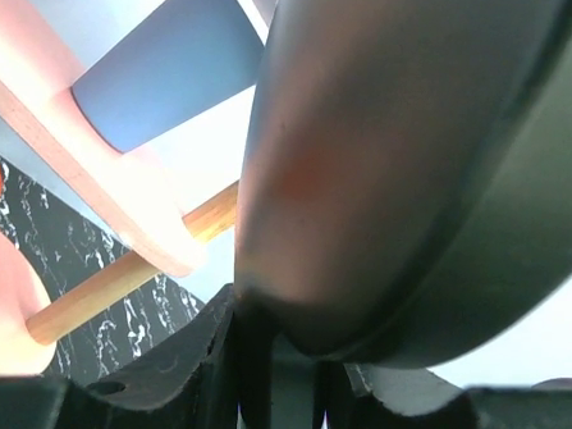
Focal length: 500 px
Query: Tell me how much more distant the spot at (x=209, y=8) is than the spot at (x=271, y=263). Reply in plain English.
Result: Around 23.3 centimeters, I think.
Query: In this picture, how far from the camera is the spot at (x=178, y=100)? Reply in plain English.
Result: The depth is 35.0 centimeters.
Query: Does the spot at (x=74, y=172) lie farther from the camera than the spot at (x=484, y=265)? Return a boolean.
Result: True
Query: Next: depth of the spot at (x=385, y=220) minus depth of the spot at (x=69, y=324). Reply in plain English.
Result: -36.6 centimeters.
